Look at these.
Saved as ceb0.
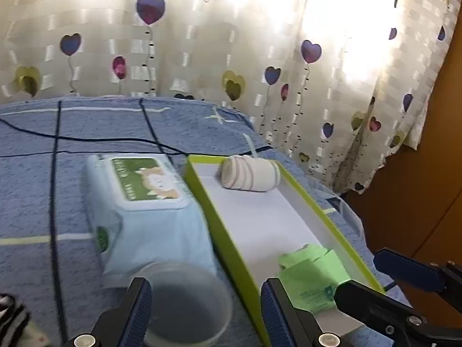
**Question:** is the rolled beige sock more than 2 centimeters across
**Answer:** yep

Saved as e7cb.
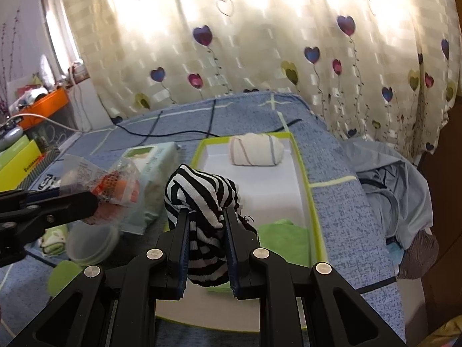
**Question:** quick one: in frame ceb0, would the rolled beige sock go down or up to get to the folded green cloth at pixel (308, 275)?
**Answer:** down

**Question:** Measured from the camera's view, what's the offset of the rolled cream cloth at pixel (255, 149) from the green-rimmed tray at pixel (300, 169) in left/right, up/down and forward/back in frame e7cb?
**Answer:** 5.1 centimeters left, 2.7 centimeters up, 4.2 centimeters forward

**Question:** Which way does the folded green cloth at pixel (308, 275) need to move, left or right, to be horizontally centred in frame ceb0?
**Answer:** left

